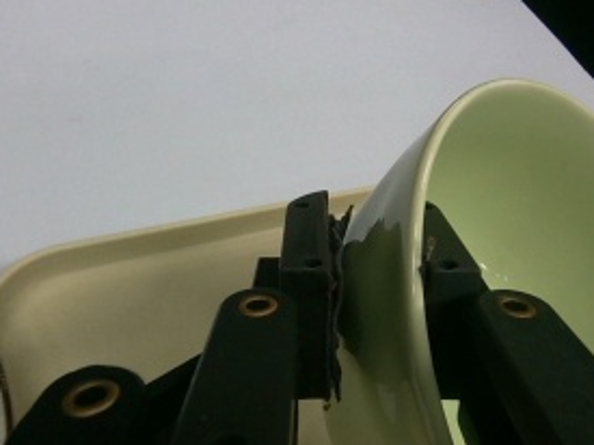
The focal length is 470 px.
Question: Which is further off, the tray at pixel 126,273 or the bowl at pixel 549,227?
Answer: The tray

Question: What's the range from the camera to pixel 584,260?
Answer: 172 mm

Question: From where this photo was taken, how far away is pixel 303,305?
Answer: 80 mm

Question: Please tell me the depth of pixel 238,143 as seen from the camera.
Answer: 268 mm

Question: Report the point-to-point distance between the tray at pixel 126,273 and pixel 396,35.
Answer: 313 mm

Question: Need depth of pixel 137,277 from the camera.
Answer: 203 mm

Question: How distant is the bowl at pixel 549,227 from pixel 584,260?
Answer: 17 mm

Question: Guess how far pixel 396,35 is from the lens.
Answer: 401 mm

